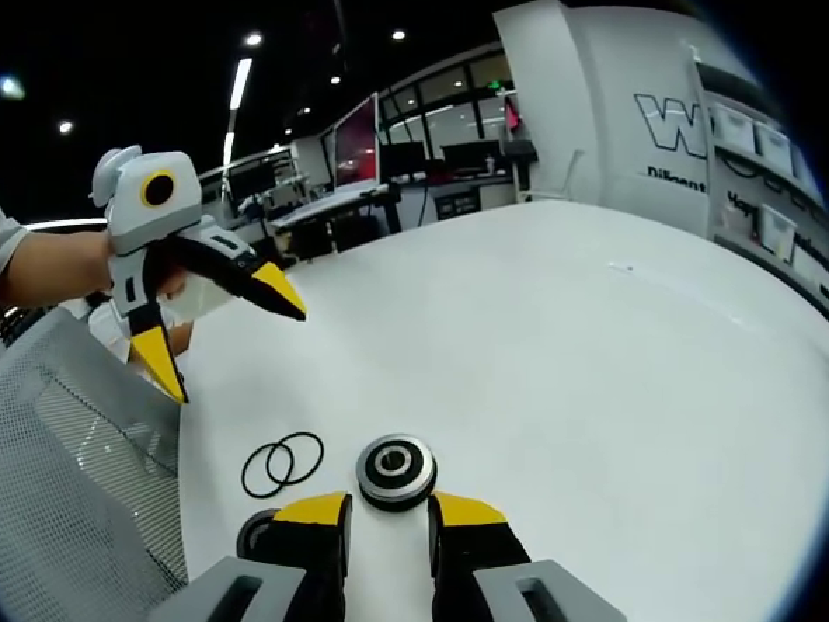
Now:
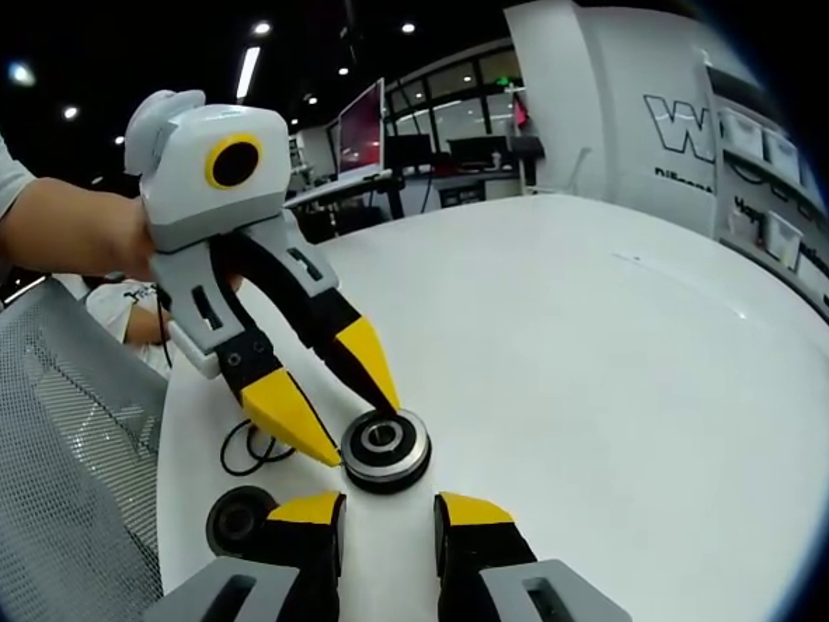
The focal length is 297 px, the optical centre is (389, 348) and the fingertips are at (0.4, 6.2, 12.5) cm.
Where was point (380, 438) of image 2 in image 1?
[391, 463]
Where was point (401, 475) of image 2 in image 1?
[411, 495]
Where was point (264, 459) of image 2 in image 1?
[284, 483]
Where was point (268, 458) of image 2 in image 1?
[288, 481]
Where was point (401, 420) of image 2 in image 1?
[409, 445]
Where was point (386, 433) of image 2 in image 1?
[396, 458]
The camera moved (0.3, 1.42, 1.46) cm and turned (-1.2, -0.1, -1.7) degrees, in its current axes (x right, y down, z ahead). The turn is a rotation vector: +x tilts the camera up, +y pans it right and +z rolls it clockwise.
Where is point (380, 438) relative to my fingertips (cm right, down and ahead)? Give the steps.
Match in image 1: (391, 463)
Lens distortion: too large to triangulate
Estimated depth ≈ 13.2 cm
Right of the camera = (x − centre x) × depth ÷ focal length = (380 − 389) × 13.2 ÷ 297 = -0.4 cm
Down from the camera = (y − centre y) × depth ÷ focal length = (438 − 348) × 13.2 ÷ 297 = 4.0 cm
Offset = (right, down, depth) − fingertips = (-0.4, 4.0, 13.2) − (0.4, 6.2, 12.5) = (-0.8, -2.2, 0.7) cm
Would the fingertips close on that exact spot? no
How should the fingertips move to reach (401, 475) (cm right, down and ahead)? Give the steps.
Match in image 1: (411, 495)
Lens distortion: too large to triangulate
Estimated depth ≈ 11.8 cm
Right of the camera ≈ 0.5 cm
Down from the camera ≈ 5.3 cm
Offset = (right, down, depth) − fingertips = (0.5, 5.3, 11.8) − (0.4, 6.2, 12.5) = (0.1, -0.9, -0.7) cm
Would the fingertips close on that exact spot? yes
